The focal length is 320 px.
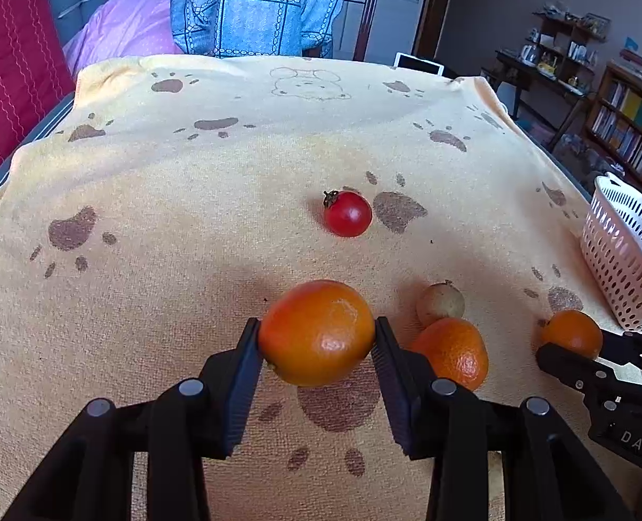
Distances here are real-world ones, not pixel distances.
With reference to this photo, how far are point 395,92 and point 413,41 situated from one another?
11.436ft

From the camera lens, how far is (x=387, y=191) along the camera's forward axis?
0.241 metres

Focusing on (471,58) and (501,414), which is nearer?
(501,414)

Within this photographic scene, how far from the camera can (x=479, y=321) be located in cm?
17.7

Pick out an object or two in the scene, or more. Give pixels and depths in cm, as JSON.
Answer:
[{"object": "blue pillow", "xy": [257, 2], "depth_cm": 46.1}, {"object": "cherry tomato", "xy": [347, 212], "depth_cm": 19.2}, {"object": "towel-covered tabletop", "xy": [195, 191], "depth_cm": 20.4}]

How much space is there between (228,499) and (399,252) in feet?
0.557

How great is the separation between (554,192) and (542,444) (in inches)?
14.19

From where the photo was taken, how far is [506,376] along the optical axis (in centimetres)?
15.4

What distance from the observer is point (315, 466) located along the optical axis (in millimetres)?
116

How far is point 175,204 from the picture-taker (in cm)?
19.5

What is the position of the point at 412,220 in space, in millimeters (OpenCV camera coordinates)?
(66, -28, 226)

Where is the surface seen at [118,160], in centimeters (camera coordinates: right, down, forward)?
(-16.3, -7.8, 21.3)

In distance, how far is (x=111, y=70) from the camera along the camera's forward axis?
301mm

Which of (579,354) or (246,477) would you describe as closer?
(246,477)

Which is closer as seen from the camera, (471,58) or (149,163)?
(149,163)

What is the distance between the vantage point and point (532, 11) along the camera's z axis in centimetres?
198.5

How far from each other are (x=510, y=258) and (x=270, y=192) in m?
0.186

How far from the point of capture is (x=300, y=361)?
98mm
